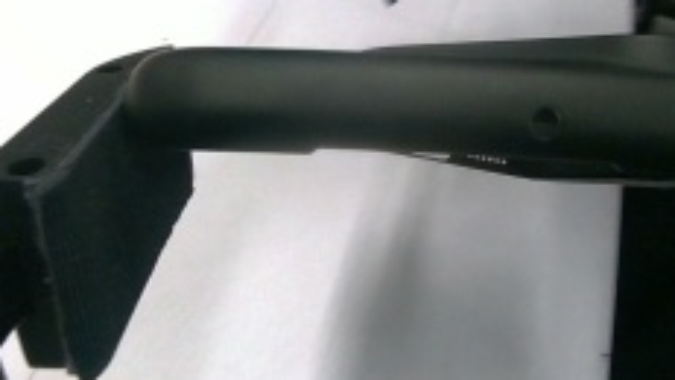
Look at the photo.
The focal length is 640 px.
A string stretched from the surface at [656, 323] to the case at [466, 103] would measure twenty-four centimetres.
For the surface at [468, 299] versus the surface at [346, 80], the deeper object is the surface at [468, 299].
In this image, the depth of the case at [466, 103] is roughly eight centimetres.
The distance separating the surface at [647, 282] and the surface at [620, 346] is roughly four centimetres.
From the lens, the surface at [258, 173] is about twenty-eight centimetres away.
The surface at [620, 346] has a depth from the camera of twenty-six centimetres.
